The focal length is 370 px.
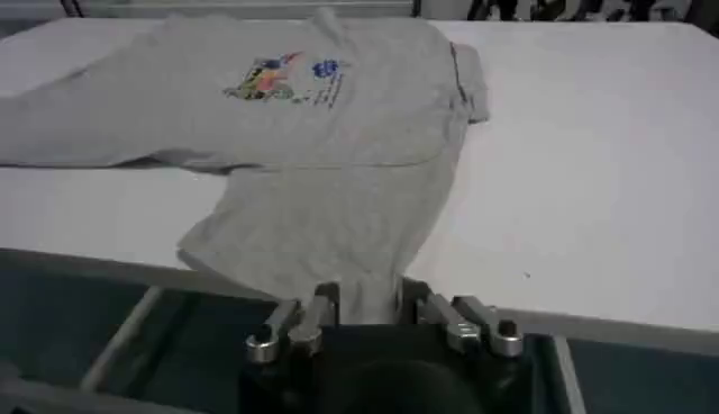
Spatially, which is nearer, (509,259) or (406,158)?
(509,259)

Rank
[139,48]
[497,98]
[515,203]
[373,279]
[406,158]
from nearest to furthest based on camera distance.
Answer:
1. [373,279]
2. [515,203]
3. [406,158]
4. [497,98]
5. [139,48]

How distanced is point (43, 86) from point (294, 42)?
331 millimetres

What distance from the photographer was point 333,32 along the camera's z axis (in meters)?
0.58

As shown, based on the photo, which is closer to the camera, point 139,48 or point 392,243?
point 392,243

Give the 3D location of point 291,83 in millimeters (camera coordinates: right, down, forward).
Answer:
(-88, -158, 452)

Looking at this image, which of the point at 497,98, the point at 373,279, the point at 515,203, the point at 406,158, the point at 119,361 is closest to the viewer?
the point at 373,279

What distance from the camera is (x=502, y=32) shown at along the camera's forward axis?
22.17 inches

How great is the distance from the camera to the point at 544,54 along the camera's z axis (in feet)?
1.64

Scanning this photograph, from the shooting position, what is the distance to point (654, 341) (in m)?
0.23

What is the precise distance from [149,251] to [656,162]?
0.43 m

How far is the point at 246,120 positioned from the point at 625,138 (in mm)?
377

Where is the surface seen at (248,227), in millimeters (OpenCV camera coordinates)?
(-87, 10, 282)

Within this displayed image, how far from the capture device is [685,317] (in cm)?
22.1

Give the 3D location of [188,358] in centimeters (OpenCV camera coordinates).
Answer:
(-46.4, 37.8, 97.3)

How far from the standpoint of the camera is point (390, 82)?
0.45m

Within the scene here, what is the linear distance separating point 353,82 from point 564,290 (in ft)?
1.08

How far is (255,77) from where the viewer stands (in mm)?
467

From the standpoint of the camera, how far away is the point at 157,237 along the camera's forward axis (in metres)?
0.28

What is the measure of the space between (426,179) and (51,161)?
1.146 ft

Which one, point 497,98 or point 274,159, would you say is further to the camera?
point 497,98

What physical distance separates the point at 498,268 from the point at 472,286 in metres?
0.02

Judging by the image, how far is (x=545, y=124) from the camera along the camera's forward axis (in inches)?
14.79
